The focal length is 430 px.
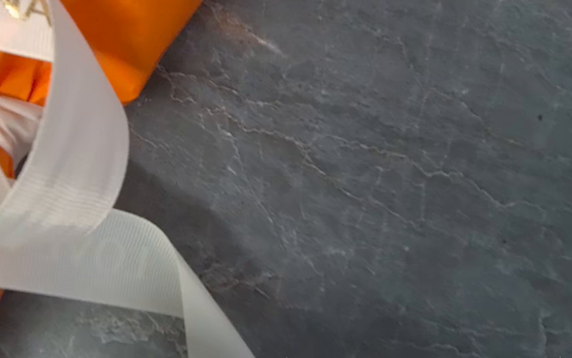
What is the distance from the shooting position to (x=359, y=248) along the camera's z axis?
169 mm

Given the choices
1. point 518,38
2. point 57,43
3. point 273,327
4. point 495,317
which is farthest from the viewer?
point 518,38

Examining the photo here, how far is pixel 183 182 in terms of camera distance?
0.156m

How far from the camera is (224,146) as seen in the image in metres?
0.162

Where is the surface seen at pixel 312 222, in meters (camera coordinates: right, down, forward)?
(0.008, 0.015, 0.166)

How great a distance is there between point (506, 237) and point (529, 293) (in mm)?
19

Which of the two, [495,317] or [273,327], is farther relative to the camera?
[495,317]

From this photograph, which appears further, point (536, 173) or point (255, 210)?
point (536, 173)

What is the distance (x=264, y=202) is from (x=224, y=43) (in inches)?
2.39

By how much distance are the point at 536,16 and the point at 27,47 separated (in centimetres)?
19.5

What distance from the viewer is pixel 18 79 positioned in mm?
97

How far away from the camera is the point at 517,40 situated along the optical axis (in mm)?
199

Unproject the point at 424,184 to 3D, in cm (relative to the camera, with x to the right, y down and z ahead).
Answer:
(4.8, 0.1, 17.9)

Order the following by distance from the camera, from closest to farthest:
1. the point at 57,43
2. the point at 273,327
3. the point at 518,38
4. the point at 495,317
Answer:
the point at 57,43
the point at 273,327
the point at 495,317
the point at 518,38

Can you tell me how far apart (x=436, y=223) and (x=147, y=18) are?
124mm

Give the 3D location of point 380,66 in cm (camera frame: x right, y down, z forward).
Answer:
(3.4, -4.2, 18.3)

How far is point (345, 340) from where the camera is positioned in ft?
0.535

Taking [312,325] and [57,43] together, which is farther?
[312,325]

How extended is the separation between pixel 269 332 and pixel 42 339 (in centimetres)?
8.0

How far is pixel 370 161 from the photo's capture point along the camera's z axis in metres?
0.176

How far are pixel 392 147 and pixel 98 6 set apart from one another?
11.9cm

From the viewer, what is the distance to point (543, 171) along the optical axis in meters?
0.192

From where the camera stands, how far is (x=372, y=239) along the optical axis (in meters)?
0.171
